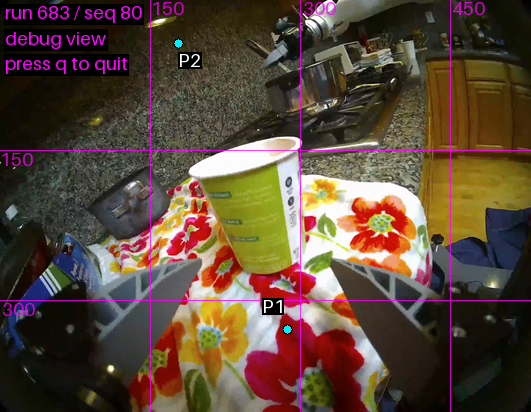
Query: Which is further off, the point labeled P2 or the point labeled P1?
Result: the point labeled P2
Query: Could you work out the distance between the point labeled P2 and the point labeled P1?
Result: 82.4cm
